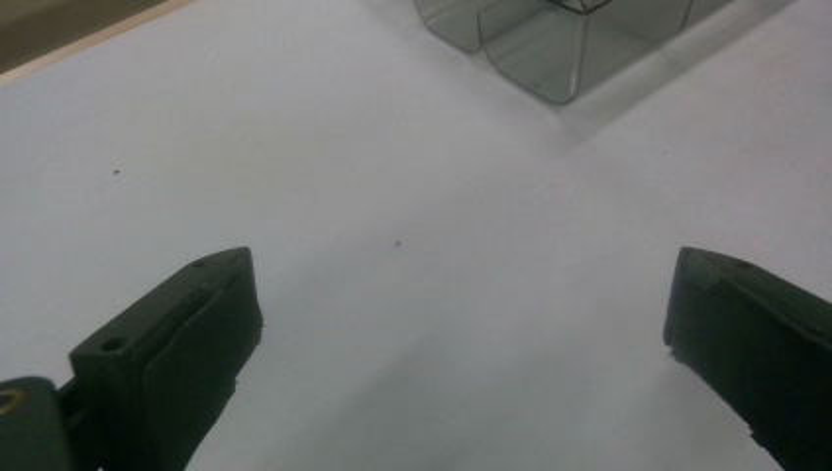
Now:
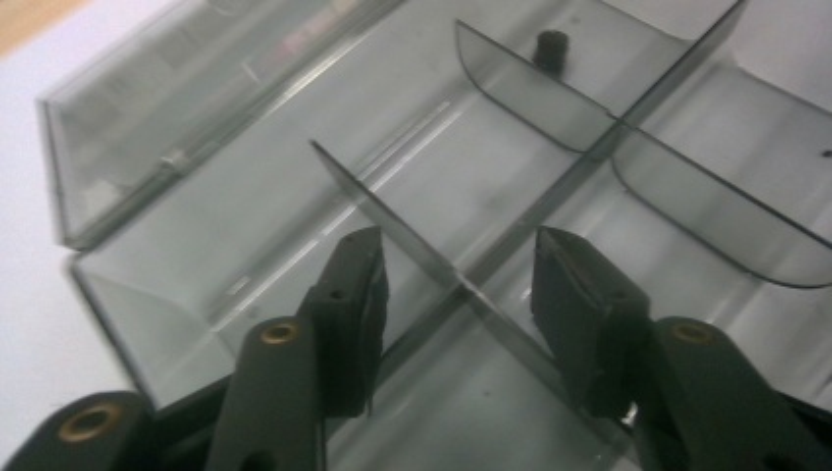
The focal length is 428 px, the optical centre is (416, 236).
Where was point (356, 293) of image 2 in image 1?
on the gripper
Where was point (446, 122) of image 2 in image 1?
out of view
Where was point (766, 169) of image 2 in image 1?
out of view
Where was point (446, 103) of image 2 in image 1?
out of view
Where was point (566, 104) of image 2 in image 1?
out of view
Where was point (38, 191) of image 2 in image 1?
out of view
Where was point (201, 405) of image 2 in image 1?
on the gripper
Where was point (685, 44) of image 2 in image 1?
out of view
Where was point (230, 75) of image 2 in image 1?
out of view
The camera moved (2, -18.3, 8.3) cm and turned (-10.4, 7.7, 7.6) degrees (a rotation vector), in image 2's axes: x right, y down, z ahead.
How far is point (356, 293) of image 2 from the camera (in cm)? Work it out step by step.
Match in image 1: it moves with the camera, so can't triangulate
Depth: about 7.3 cm
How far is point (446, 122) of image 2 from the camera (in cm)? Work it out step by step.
Match in image 1: out of view, so can't triangulate
Depth: about 14.6 cm
